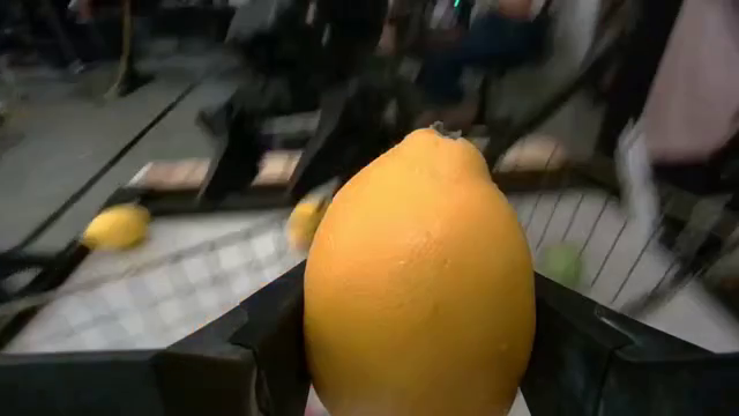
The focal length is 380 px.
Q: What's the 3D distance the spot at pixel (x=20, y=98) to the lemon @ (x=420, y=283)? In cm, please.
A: about 504 cm
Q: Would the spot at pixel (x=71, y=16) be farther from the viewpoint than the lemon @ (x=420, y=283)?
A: yes
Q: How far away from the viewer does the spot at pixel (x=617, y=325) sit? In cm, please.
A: about 7 cm
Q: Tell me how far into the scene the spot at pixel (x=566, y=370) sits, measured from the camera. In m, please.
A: about 0.07 m
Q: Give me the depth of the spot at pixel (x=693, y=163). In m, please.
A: about 0.56 m
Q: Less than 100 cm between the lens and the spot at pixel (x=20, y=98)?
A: no
